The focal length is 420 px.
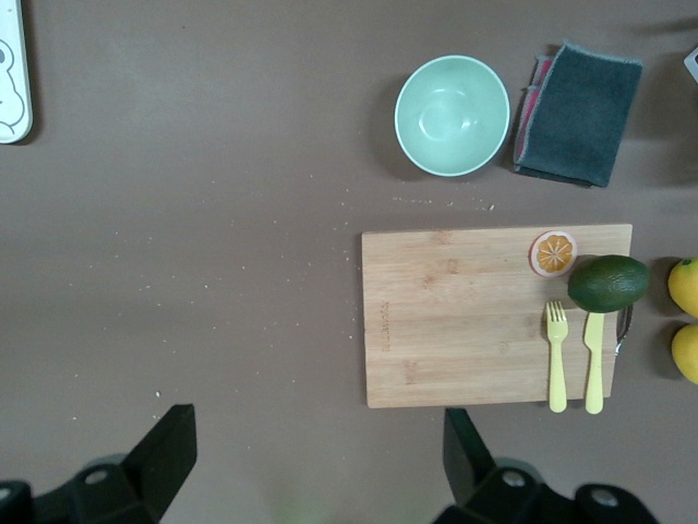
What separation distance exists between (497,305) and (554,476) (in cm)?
29.5

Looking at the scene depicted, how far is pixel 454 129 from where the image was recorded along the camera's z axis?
480 mm

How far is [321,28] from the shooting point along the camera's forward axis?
466 millimetres

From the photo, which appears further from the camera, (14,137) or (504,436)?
(504,436)

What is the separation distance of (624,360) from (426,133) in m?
0.407

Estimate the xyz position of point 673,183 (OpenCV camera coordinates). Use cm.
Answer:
(39.1, -9.7, 50.8)

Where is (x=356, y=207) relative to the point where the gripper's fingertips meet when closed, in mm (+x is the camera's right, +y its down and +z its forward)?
(16, -127, 350)

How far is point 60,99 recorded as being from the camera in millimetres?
482

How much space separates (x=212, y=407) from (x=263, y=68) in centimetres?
44.4

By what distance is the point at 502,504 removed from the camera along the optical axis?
0.095 meters

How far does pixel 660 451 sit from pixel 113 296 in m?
0.788

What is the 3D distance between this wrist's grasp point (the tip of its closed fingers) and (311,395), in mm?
434

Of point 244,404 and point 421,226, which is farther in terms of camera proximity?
point 244,404

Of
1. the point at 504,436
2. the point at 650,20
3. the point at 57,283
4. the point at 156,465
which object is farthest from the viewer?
the point at 504,436

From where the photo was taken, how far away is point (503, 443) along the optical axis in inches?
23.53

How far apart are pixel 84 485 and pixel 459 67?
0.460m

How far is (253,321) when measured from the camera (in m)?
0.550

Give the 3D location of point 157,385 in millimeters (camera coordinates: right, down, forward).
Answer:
(-266, 167, 574)

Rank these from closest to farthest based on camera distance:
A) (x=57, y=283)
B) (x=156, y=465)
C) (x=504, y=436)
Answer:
(x=156, y=465) < (x=57, y=283) < (x=504, y=436)

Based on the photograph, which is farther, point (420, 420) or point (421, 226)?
point (420, 420)

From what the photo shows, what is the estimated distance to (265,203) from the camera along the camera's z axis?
0.512 meters

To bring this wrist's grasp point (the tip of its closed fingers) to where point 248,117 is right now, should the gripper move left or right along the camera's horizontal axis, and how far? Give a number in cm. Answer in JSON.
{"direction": "left", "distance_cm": 10.9}

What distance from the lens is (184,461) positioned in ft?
0.464

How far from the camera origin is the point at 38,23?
18.25 inches

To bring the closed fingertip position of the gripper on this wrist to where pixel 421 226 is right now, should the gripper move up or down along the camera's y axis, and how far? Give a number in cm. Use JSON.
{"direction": "up", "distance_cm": 10.5}

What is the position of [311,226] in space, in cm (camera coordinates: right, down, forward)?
(-4.9, -4.6, 51.9)

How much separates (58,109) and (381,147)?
37.8cm
